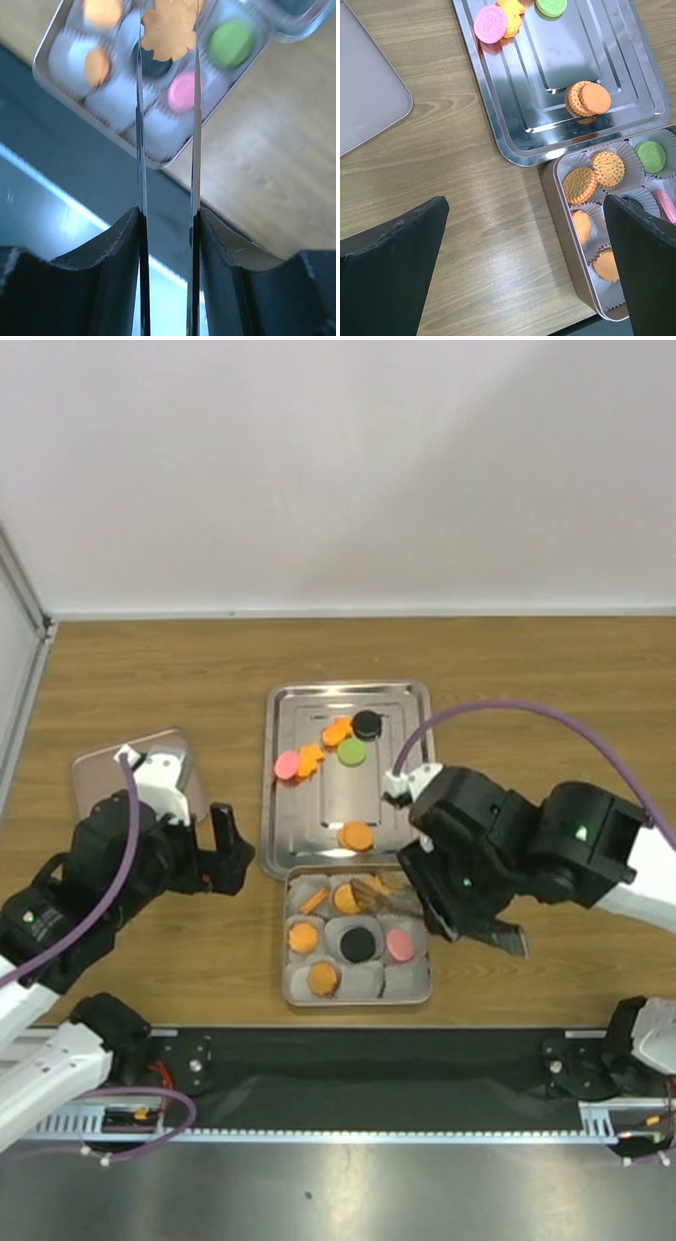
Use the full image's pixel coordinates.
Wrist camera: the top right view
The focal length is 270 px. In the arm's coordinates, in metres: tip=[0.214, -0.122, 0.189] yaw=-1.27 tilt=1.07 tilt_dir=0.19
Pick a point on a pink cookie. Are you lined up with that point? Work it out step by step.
Pink cookie: at (666, 206)
Spot straight below the gripper: (494, 211)
Offset right in the image ≈ 0.213 m
Offset up in the image ≈ 0.006 m
Image right, in the arm's axes = (cos(yaw), sin(yaw)) = (cos(-1.27), sin(-1.27)) = (0.296, -0.955)
Image up, in the arm's axes = (-sin(yaw), cos(yaw)) = (0.955, 0.296)
Move = offset right × image right + offset up × image up = 0.213 × (0.296, -0.955) + 0.006 × (0.955, 0.296) = (0.069, -0.202) m
Target = tip + move = (0.214, -0.122) + (0.069, -0.202) = (0.283, -0.324) m
Distance to move = √(0.069² + (-0.202)²) = 0.213 m
Lined up (within 0.02 m)? 0.213 ≥ 0.02, so no
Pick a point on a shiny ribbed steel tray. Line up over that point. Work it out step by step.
Shiny ribbed steel tray: at (582, 49)
Spot straight below the gripper: (494, 211)
Offset right in the image ≈ 0.118 m
Offset up in the image ≈ 0.229 m
Image right, in the arm's axes = (cos(yaw), sin(yaw)) = (cos(-1.27), sin(-1.27)) = (0.296, -0.955)
Image up, in the arm's axes = (-sin(yaw), cos(yaw)) = (0.955, 0.296)
Move = offset right × image right + offset up × image up = 0.118 × (0.296, -0.955) + 0.229 × (0.955, 0.296) = (0.254, -0.045) m
Target = tip + move = (0.214, -0.122) + (0.254, -0.045) = (0.468, -0.167) m
Distance to move = √(0.254² + (-0.045)²) = 0.258 m
Lined up already (within 0.02 m)? 0.258 ≥ 0.02, so no
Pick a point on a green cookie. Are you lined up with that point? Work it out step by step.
Green cookie: at (650, 155)
Spot straight below the gripper: (494, 211)
Offset right in the image ≈ 0.210 m
Offset up in the image ≈ 0.076 m
Image right, in the arm's axes = (cos(yaw), sin(yaw)) = (cos(-1.27), sin(-1.27)) = (0.296, -0.955)
Image up, in the arm's axes = (-sin(yaw), cos(yaw)) = (0.955, 0.296)
Move = offset right × image right + offset up × image up = 0.210 × (0.296, -0.955) + 0.076 × (0.955, 0.296) = (0.135, -0.178) m
Target = tip + move = (0.214, -0.122) + (0.135, -0.178) = (0.349, -0.300) m
Distance to move = √(0.135² + (-0.178)²) = 0.223 m
Lined up (within 0.02 m)? 0.223 ≥ 0.02, so no
